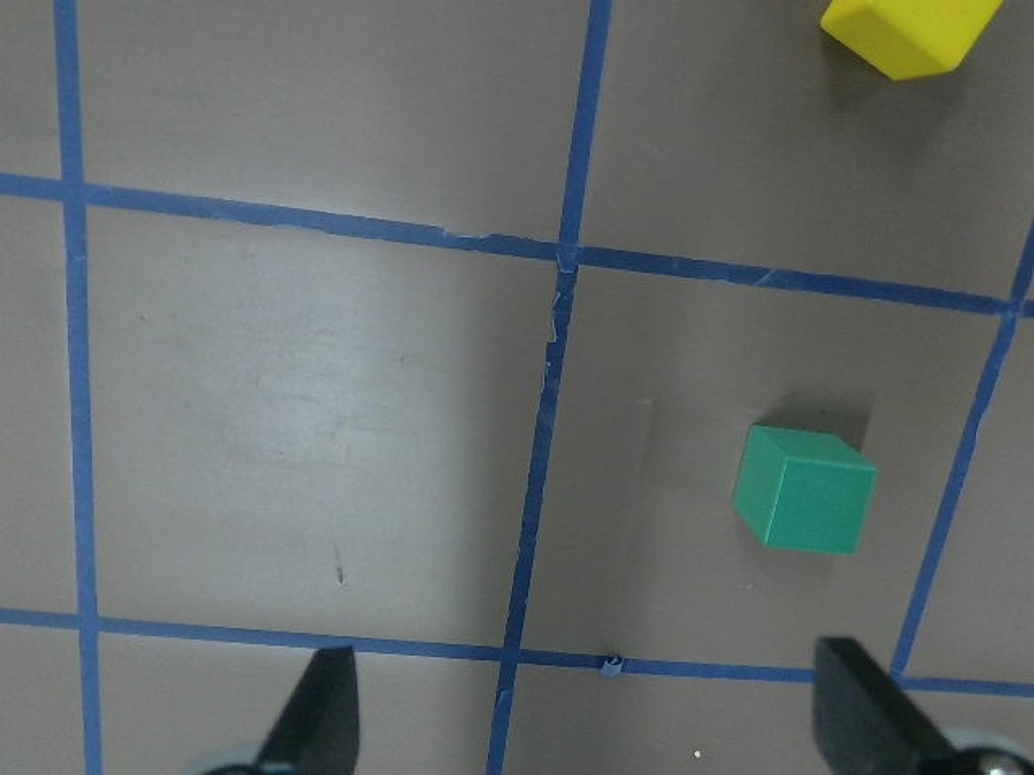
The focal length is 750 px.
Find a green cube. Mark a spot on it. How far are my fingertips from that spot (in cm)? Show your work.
Where the fingertips would meet: pixel (579, 658), depth ~ 16.0 cm
Green cube: pixel (805, 485), depth ~ 36.9 cm
Forward = object depth - fingertip depth = 36.9 - 16.0 = 20.9 cm
Right of the fingertips ~ 12.7 cm
Down from the fingertips ~ -1.1 cm
Distance = sqrt(forward**2 + right**2 + down**2) = sqrt(20.9**2 + 12.7**2 + (-1.1)**2) = 24.5 cm
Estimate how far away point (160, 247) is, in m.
0.37
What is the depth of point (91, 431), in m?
0.39
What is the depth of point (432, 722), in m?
0.46
